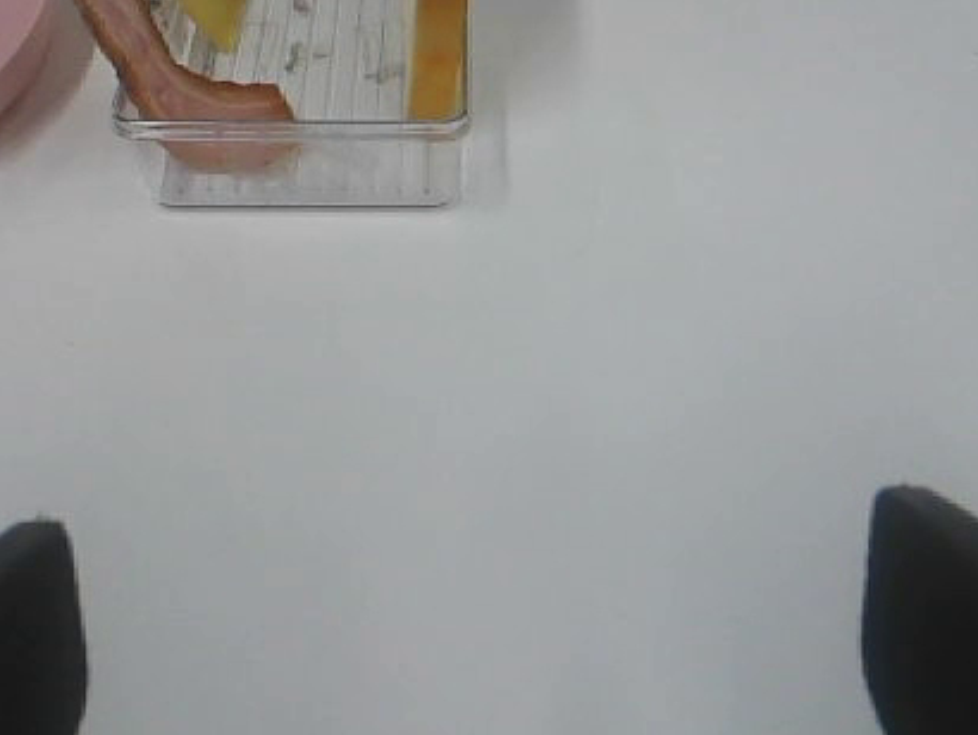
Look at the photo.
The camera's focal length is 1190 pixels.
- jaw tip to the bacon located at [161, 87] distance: 14 inches
